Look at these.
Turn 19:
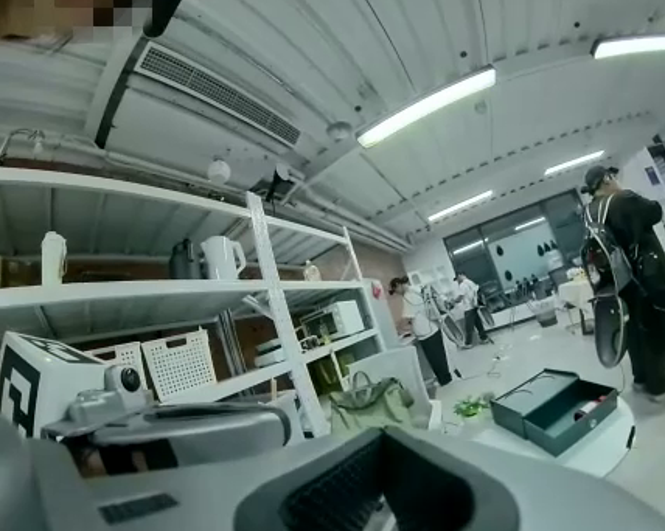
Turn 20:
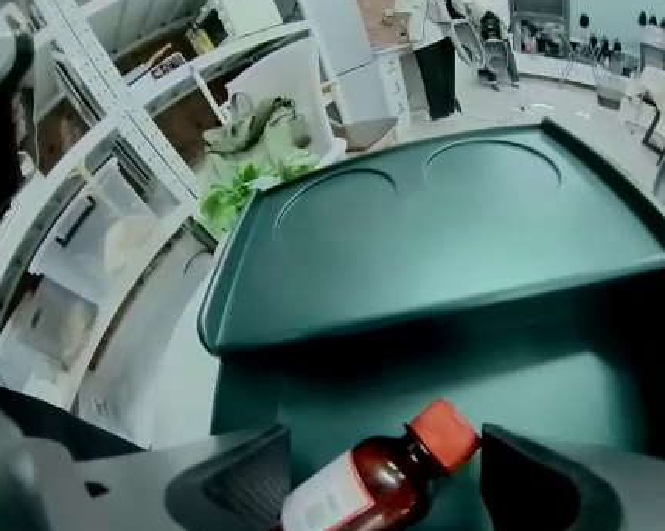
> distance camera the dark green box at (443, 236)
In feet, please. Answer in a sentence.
The dark green box at (443, 236) is at a depth of 0.3 feet.
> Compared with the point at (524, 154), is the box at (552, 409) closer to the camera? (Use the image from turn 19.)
yes
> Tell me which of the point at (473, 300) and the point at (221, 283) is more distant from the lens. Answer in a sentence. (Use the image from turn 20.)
Of the point at (473, 300) and the point at (221, 283), the one with the larger depth is the point at (221, 283).
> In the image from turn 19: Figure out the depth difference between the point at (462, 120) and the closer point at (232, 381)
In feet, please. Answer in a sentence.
The offset in depth of the point at (462, 120) relative to the point at (232, 381) is 4.6 feet.
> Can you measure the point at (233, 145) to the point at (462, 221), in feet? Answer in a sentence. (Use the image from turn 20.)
The point at (233, 145) and the point at (462, 221) are 3.1 feet apart.
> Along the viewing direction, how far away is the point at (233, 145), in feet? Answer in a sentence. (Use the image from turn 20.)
Relative to the camera, the point at (233, 145) sits at a depth of 2.8 feet.
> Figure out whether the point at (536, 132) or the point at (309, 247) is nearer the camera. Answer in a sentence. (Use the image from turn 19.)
Between the point at (309, 247) and the point at (536, 132), the one that comes first in depth is the point at (309, 247).
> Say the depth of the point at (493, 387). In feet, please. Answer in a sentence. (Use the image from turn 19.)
The estimated depth of the point at (493, 387) from the camera is 6.0 feet.
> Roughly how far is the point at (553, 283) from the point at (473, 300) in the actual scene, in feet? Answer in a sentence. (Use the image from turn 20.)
The point at (553, 283) and the point at (473, 300) sit about 0.1 feet from each other.
